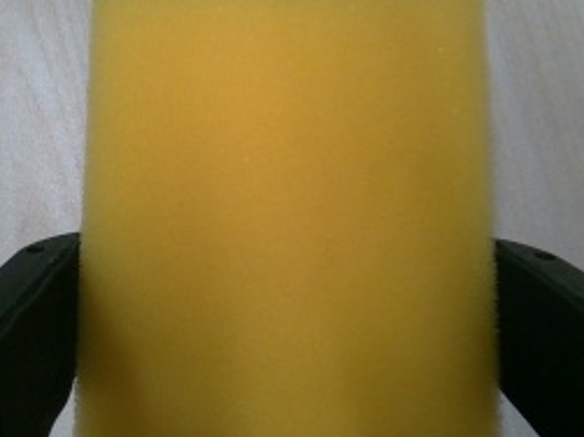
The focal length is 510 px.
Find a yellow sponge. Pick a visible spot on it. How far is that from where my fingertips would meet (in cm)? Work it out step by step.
Where the fingertips would meet: at (269, 252), depth ~ 11.2 cm
Yellow sponge: at (289, 370), depth ~ 7.1 cm
Ahead = object depth - fingertip depth = 7.1 - 11.2 = -4.1 cm
Right of the fingertips ~ 0.0 cm
Down from the fingertips ~ 1.4 cm
Total distance = sqrt(ahead**2 + right**2 + down**2) = sqrt((-4.1)**2 + 0.0**2 + 1.4**2) = 4.3 cm
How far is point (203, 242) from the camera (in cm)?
7.4
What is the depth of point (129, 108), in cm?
7.8
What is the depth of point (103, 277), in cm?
7.7
